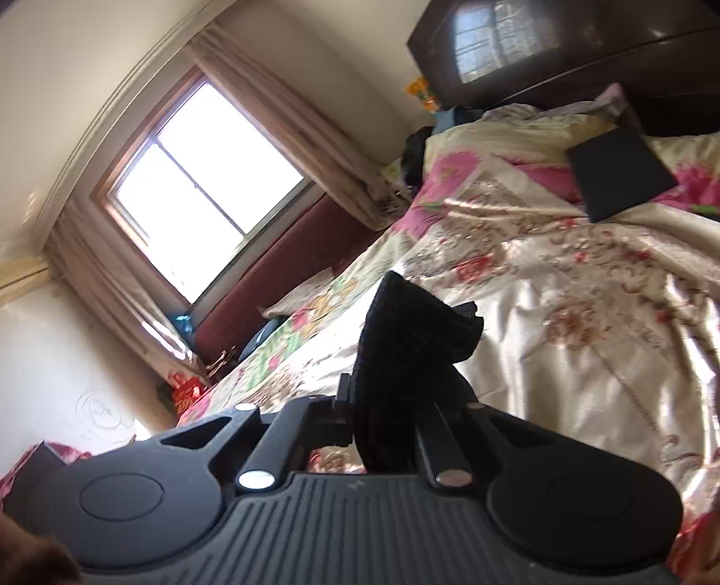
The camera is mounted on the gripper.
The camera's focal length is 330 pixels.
Camera-to-surface at column 420, row 282 range, in mm? Digits only. 724
Check: the surface at column 390, row 244 nearer than 2300 mm to camera? yes
Hey, which is nearer the camera, the surface at column 557, row 441 or the surface at column 123, row 288? surface at column 557, row 441
From where this photo was taken, how far away is the surface at column 128, row 411, in mm? Digits only. 2081
quick check: the surface at column 404, row 572 or the surface at column 230, row 174 closer to cam? surface at column 404, row 572
